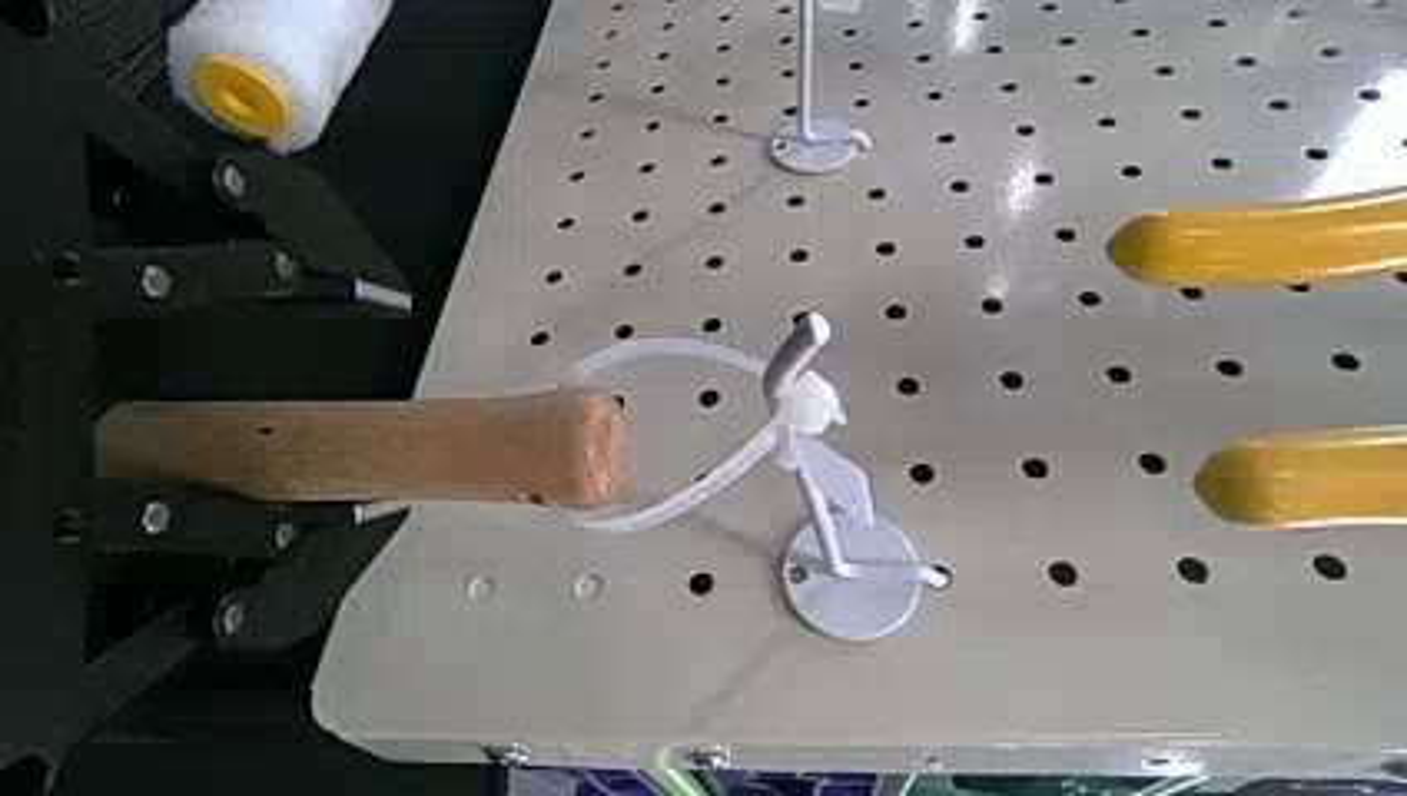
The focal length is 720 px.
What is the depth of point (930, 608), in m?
0.169
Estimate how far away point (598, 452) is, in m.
0.111
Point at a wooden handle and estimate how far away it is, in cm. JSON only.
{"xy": [525, 449], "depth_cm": 11.1}
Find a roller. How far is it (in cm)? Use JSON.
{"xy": [267, 54], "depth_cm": 20.7}
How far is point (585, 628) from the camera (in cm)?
17.8
